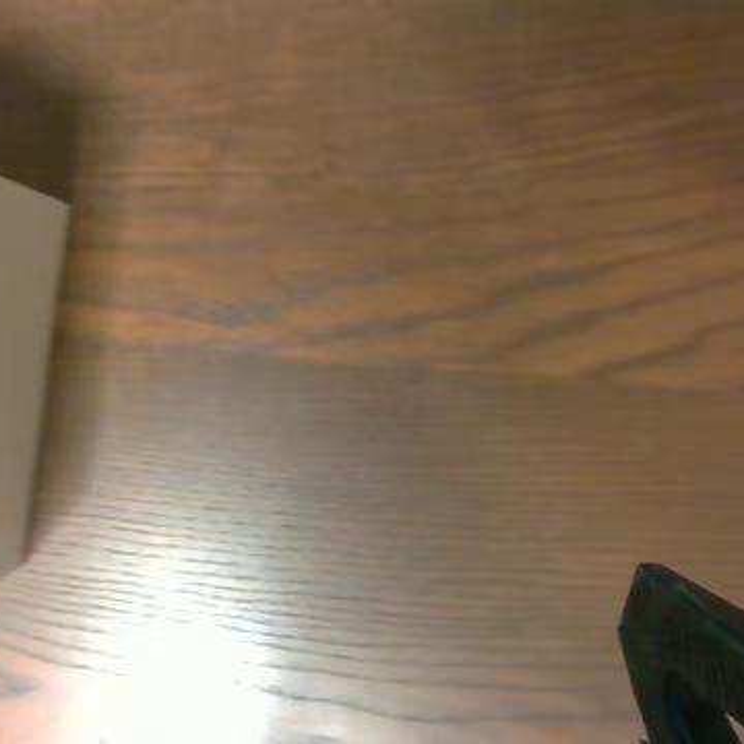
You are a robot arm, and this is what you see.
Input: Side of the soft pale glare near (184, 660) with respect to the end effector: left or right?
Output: left
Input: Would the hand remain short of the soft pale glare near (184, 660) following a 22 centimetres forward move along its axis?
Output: no
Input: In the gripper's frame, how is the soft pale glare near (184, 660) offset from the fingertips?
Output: left 5.4 centimetres, then down 19.8 centimetres, then forward 17.0 centimetres
